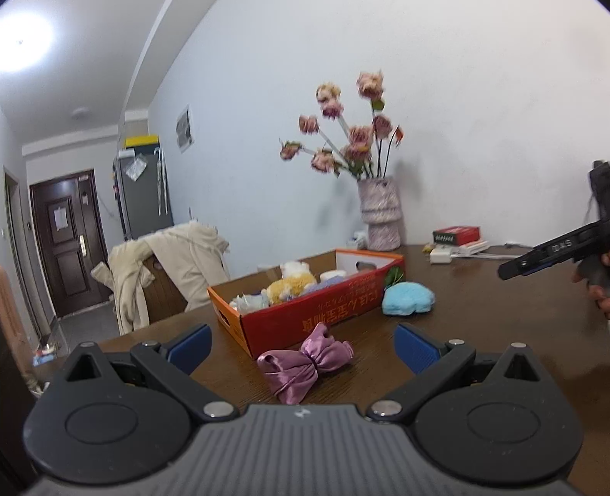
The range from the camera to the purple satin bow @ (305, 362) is 289 millimetres.
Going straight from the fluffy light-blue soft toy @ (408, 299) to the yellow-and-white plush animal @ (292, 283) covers 218 millimetres.
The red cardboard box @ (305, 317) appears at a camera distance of 411 millimetres.
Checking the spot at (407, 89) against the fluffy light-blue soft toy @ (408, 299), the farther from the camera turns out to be the spot at (407, 89).
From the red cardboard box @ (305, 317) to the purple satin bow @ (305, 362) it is 124 millimetres.
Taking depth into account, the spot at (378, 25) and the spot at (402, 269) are 877 millimetres apart.
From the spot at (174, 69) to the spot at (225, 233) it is 1776 millimetres.
